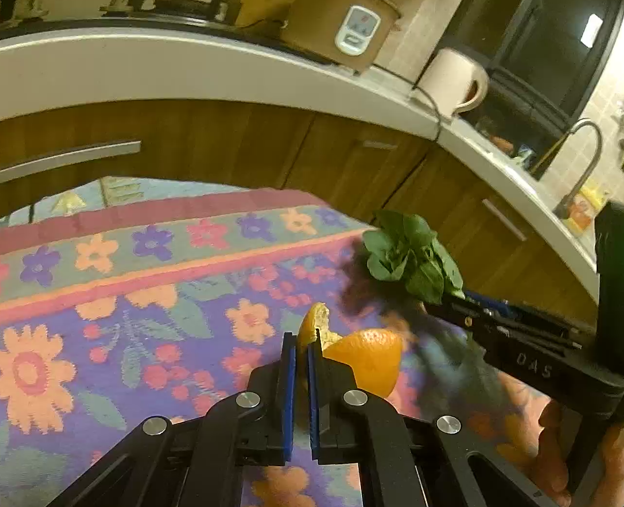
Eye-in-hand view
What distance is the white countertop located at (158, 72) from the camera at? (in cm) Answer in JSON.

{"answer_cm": 17.4}

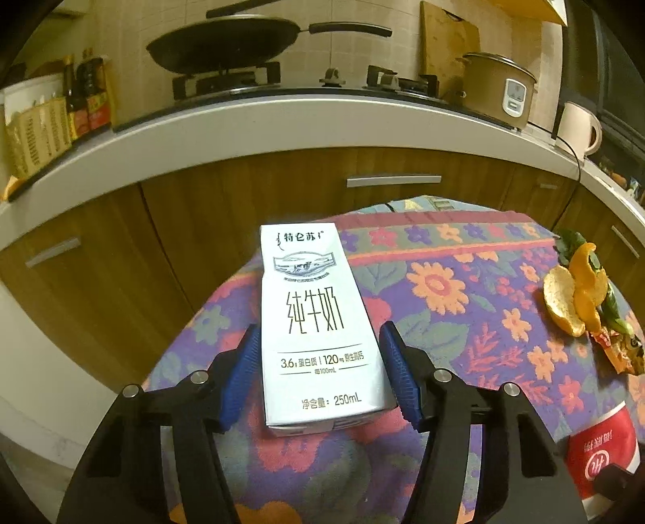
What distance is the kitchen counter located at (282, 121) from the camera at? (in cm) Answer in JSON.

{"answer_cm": 20.2}

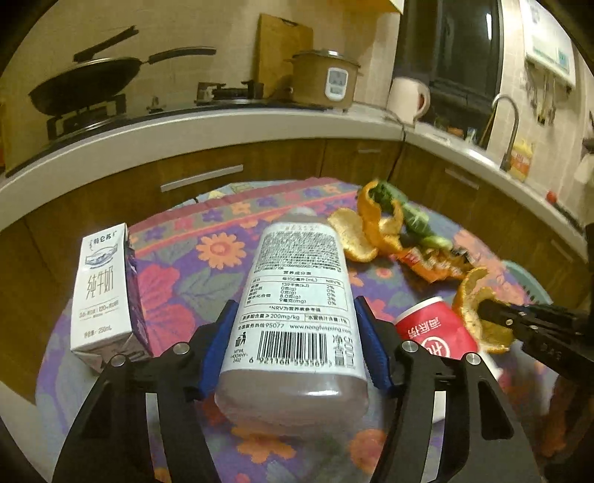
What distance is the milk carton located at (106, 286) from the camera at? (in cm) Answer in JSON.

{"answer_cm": 12.5}

